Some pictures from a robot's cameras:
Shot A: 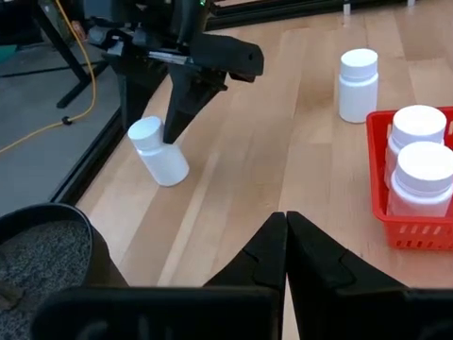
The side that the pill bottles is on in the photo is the right.
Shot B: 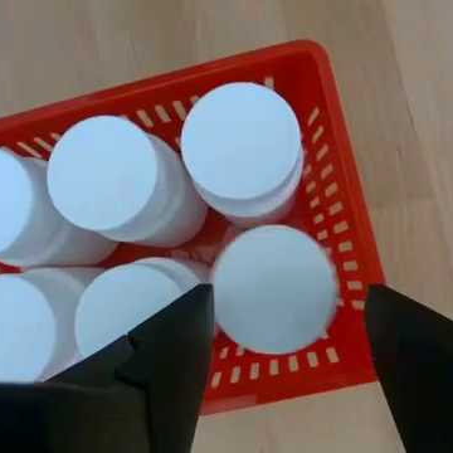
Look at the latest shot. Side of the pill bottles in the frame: left.
